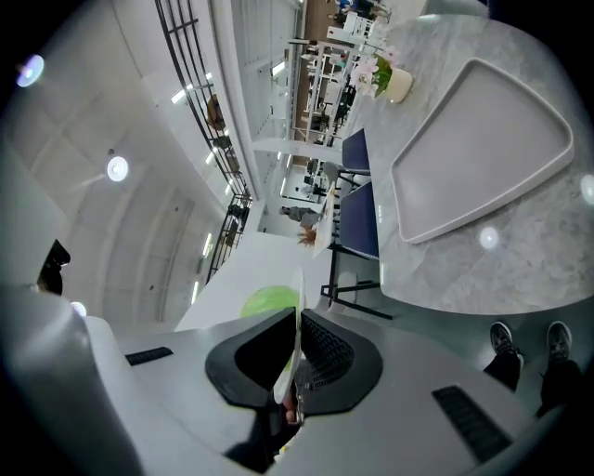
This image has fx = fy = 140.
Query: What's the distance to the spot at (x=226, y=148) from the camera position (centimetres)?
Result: It's about 320 cm away.
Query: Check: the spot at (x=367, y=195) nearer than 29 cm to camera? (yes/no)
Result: no
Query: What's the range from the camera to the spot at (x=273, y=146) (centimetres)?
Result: 272 cm from the camera.
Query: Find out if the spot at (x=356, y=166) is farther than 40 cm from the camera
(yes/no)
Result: yes
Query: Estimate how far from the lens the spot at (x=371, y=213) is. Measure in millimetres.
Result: The camera is 572 mm from the spot at (x=371, y=213).
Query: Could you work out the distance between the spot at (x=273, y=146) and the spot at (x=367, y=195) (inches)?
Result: About 116 in apart.
